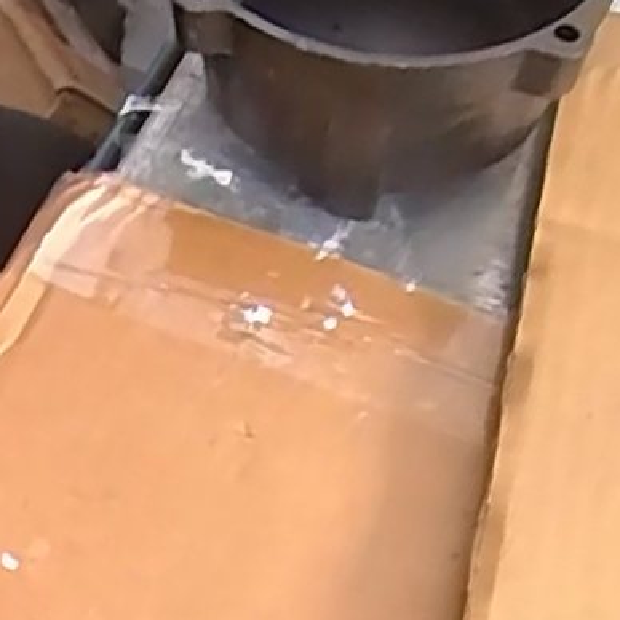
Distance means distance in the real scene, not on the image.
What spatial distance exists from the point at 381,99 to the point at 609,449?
11.3 cm

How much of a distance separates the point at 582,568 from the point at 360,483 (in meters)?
0.06

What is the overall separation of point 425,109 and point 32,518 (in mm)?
154

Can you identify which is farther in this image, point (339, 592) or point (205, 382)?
point (205, 382)

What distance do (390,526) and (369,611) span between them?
23mm

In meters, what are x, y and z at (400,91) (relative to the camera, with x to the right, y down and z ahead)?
(0.024, -0.059, 0.305)

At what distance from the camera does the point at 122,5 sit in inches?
32.96

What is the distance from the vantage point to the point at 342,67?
0.972 feet

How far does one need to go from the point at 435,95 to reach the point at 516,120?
3.5cm

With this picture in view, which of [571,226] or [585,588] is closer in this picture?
[585,588]

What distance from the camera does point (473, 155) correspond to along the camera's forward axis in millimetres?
350

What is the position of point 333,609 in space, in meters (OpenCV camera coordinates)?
(0.006, 0.075, 0.282)

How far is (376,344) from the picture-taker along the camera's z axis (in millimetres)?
328

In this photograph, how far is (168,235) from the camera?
0.34m

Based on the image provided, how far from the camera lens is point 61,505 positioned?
0.29 metres

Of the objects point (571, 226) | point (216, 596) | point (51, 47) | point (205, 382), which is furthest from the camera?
point (51, 47)

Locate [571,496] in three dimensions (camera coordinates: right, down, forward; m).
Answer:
(0.068, 0.049, 0.300)

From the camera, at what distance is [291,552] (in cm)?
28.9

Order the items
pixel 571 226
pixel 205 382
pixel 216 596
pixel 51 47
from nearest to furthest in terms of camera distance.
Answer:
pixel 216 596 < pixel 205 382 < pixel 571 226 < pixel 51 47

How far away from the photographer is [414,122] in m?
0.33

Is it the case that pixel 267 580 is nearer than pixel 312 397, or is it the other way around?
pixel 267 580

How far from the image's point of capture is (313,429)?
0.31 meters
